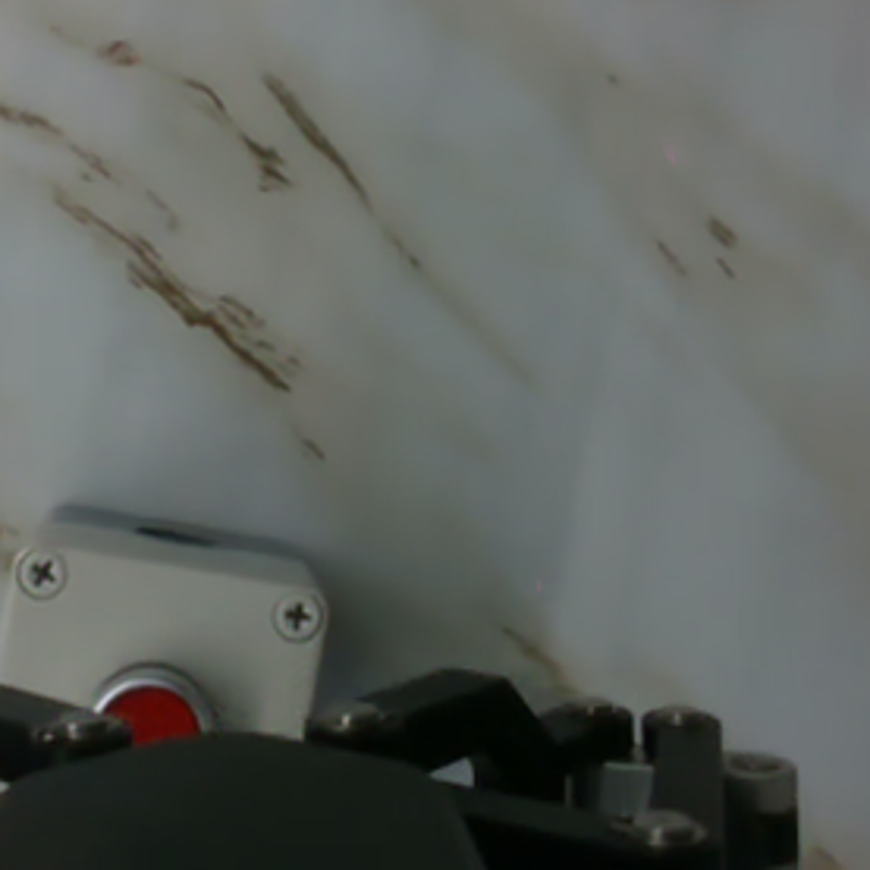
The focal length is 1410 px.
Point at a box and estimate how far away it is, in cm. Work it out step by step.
Pixel: (171, 595)
Edges: (3, 605), (318, 662)
Size in the image = √((318 − 3)² + (662 − 605)²) = 320 px
Real size ≈ 7.2 cm
Depth = focal length × real size / size in the image = 1410 × 7.2 / 320 = 31.7 cm
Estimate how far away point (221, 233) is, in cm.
40.9
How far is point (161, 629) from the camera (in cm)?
32.1
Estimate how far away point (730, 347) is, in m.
0.415
